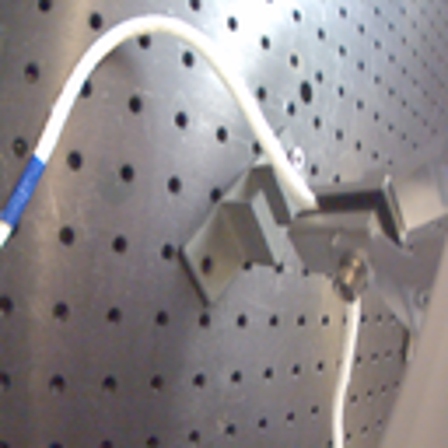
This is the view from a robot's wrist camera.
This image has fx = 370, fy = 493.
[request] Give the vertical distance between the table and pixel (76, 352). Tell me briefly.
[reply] Its height is 0.0 centimetres.
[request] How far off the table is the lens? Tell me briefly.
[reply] The camera is at 16.1 centimetres.
